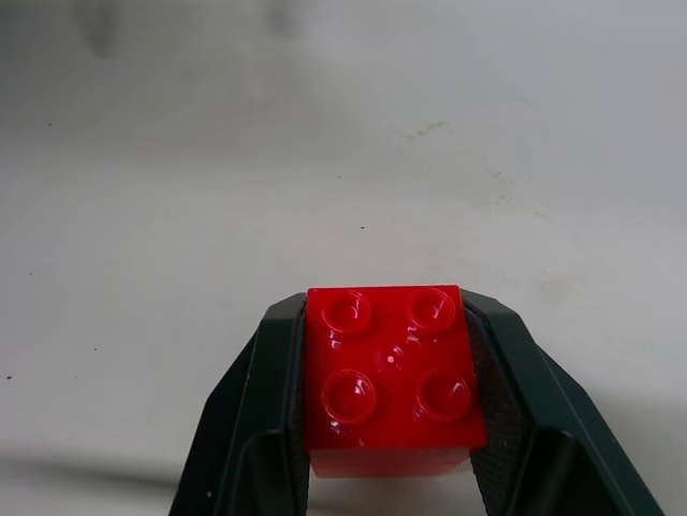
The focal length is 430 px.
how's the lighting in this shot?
it's a bit dim and uneven, with soft shadows on the pale surface and some shiny highlights.
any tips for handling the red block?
grip it by its flat sides and keep it level so it doesn't twist or slip.
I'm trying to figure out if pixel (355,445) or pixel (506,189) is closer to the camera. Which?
pixel (355,445)
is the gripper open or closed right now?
its jaws are closed on something, though not all the way together.
